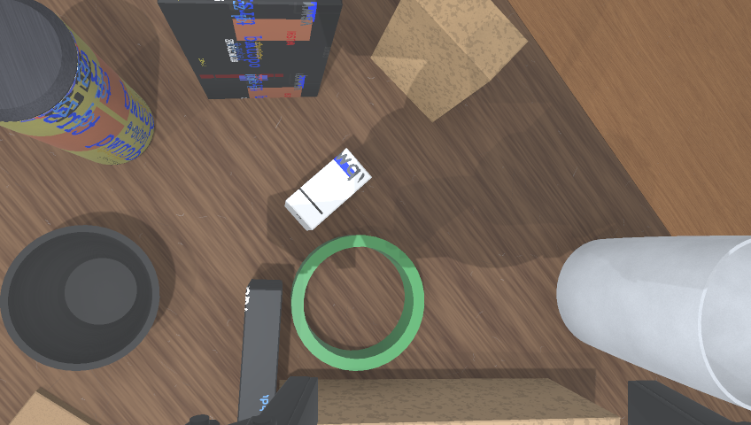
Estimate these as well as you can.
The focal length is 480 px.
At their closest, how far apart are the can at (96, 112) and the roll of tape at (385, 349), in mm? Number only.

130

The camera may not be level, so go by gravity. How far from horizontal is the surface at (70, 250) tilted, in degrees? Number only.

58

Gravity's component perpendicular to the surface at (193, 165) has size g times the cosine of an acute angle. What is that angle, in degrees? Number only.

0

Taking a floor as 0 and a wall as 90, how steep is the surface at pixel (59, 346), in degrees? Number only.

63

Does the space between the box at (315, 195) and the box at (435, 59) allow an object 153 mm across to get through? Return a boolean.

false

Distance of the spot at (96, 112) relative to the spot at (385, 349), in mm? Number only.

224

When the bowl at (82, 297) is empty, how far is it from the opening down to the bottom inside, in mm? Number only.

30

